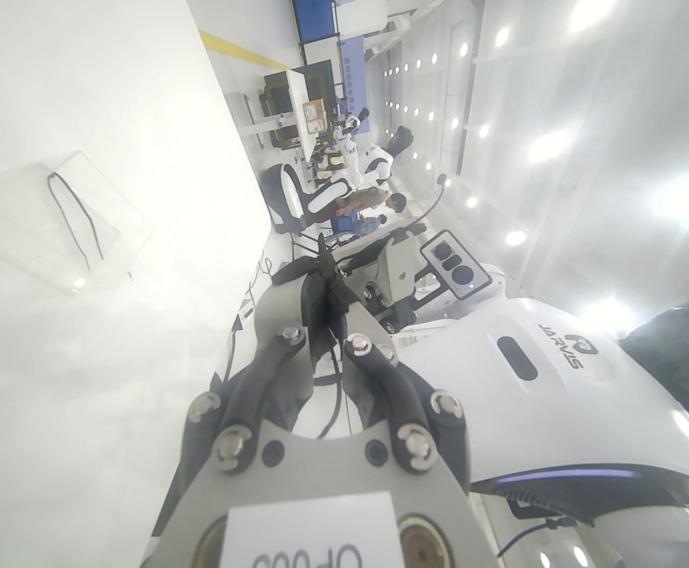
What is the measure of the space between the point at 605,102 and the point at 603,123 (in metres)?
0.238

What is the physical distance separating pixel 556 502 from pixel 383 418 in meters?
0.430

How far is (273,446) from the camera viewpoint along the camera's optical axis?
0.205 feet

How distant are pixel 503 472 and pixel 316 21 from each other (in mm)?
6423

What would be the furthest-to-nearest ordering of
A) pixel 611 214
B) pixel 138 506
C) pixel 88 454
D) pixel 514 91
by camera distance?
pixel 514 91 → pixel 611 214 → pixel 138 506 → pixel 88 454

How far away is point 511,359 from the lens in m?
0.350

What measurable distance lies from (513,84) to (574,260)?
2995 mm

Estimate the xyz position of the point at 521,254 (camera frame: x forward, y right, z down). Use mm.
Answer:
(4277, 3386, -489)

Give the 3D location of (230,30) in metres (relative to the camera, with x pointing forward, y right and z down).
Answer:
(2.204, -0.926, -2.315)

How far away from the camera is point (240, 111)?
7.128 ft

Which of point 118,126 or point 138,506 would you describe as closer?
point 138,506

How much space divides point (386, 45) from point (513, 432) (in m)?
8.274

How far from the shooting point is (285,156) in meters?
3.105

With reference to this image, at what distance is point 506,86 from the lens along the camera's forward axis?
13.192 ft

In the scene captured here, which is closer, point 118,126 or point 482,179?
point 118,126

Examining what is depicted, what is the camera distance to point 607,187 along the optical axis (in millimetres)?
3061

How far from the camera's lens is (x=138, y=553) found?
0.256m

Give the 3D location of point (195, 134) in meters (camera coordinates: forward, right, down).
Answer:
(0.460, -0.262, -0.283)

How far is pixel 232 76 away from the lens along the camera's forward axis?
6.977 feet

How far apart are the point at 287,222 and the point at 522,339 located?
2426 mm

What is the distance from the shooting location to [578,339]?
33.1 cm

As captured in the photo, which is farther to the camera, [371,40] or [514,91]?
[371,40]

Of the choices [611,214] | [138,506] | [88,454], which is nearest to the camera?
[88,454]
